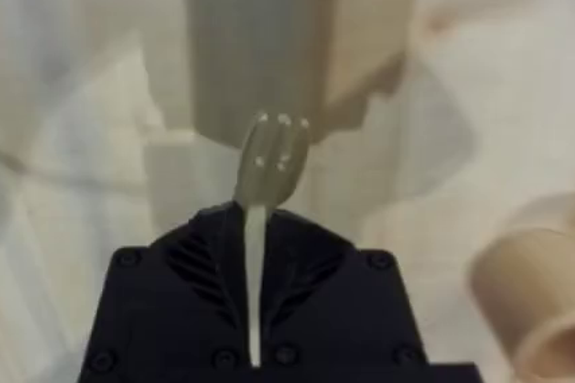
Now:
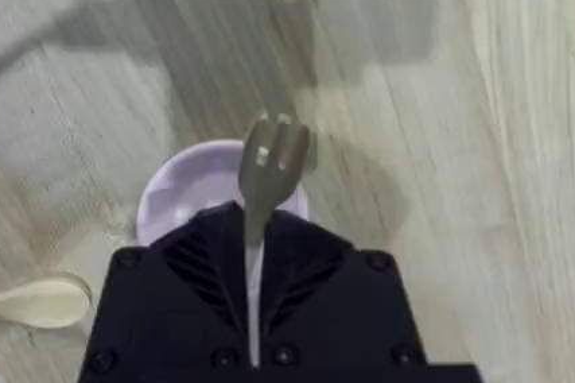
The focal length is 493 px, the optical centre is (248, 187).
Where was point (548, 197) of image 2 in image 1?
out of view
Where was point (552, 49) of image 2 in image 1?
out of view
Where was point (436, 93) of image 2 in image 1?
out of view
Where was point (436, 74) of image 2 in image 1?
out of view
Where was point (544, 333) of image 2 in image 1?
out of view
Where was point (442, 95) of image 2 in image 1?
out of view
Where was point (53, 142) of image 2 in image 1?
out of view
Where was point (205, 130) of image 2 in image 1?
out of view
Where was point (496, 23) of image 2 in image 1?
out of view
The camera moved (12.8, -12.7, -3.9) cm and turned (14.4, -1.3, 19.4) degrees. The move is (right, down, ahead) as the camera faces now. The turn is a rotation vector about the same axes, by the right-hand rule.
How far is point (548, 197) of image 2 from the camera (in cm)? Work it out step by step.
Same point in image 1: out of view, so can't triangulate
Depth by eye ≈ 26.2 cm
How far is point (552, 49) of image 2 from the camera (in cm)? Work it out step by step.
Same point in image 1: out of view, so can't triangulate
Depth by eye ≈ 23.8 cm
